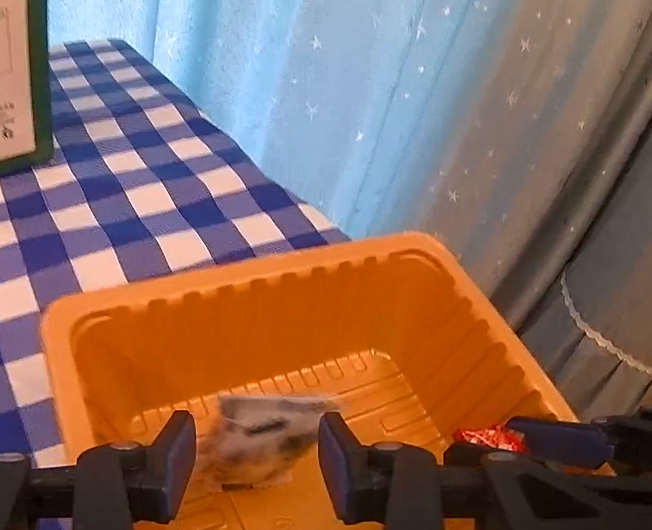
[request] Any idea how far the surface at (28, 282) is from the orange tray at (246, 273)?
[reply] About 141 mm apart.
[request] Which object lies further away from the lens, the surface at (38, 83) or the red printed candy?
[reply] The farther one is the surface at (38, 83).
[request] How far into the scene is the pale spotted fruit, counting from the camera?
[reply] I don't see any pale spotted fruit in this image.
